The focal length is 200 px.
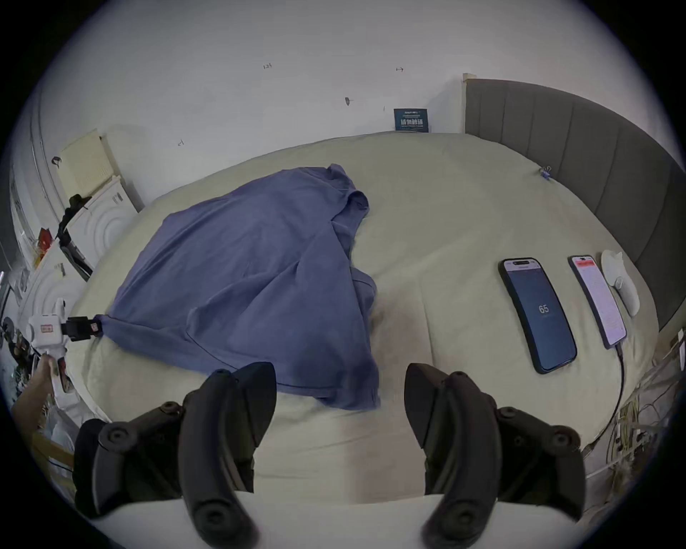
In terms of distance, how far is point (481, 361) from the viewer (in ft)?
0.49

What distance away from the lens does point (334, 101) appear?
0.74 metres

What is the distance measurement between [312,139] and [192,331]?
100.9 centimetres

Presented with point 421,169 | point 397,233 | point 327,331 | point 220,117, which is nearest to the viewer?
point 327,331

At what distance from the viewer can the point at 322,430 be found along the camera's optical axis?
0.453ft

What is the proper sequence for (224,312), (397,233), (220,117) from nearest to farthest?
(224,312) < (397,233) < (220,117)

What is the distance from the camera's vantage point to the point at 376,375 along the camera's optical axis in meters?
0.16

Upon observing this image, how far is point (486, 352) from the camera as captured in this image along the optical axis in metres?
0.15

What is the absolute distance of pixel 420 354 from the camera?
6.56 inches

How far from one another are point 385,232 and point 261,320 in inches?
7.78

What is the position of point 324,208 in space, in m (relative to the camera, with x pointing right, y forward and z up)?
(-0.028, 0.306, 0.104)

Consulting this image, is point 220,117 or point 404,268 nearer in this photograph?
point 404,268

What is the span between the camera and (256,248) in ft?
0.94

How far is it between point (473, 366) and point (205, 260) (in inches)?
16.34

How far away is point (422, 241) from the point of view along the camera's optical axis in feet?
0.84

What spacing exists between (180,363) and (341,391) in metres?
0.22

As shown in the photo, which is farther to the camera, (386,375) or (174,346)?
(174,346)

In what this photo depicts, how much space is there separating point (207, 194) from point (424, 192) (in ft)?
2.32

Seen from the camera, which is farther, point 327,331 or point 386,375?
point 327,331

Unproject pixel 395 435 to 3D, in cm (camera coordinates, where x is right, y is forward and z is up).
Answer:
(4.2, 12.7, -13.0)

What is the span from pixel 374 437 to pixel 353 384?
5.1cm

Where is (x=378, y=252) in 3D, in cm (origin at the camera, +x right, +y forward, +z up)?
(4.4, 25.4, 2.8)

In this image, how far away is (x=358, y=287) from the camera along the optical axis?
0.709ft
